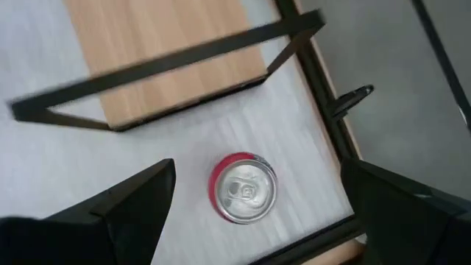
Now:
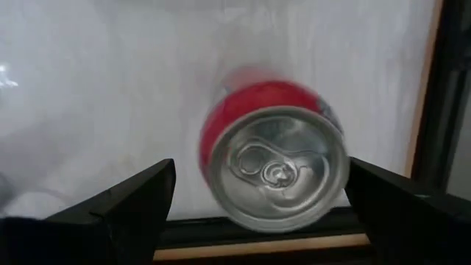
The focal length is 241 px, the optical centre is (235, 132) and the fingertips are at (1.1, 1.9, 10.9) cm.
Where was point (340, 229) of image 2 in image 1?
[328, 243]
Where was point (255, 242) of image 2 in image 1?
out of view
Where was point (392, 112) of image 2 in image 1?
[317, 157]
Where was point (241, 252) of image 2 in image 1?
out of view
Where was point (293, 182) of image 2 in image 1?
[254, 195]
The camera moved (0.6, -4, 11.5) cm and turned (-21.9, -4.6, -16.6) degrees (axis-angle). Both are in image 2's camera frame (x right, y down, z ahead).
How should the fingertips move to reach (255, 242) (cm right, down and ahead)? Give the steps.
In image 1: out of view, so can't triangulate
Depth by eye ≈ 25.5 cm
Right of the camera ≈ 2.1 cm
Down from the camera ≈ 11.8 cm
Offset = (right, down, depth) - fingertips = (2.1, 11.8, 25.5) - (1.1, 1.9, 10.9) = (1.0, 9.9, 14.6) cm
Between the fingers? no
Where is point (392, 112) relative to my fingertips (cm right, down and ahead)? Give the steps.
In image 1: (317, 157)
Lens distortion: small
Corrected for the turn = (317, 157) rotated by (21.9, 4.6, 16.6) degrees = (343, 91)
Parallax in x = 343 - 392 = -49 px
Pixels from centre = 343 - 235 = 108 px
Depth = (focal length * move right - pixels from centre * move ahead) / parallax = (241 * 0.6 - 108 * 11.5) / (-49) = (144.6 - 1242) / (-49) = -1097.4 / (-49) = 22.4 cm
Right of the camera ≈ 14.8 cm
Down from the camera ≈ -1.8 cm
Offset = (right, down, depth) - fingertips = (14.8, -1.8, 22.4) - (1.1, 1.9, 10.9) = (13.7, -3.7, 11.5) cm
Between the fingers? no
